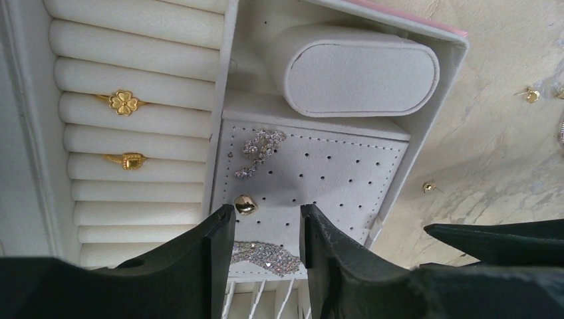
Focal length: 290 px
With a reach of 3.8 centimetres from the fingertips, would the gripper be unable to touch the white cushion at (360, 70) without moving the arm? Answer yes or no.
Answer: yes
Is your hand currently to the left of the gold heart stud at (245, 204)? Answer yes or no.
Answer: no
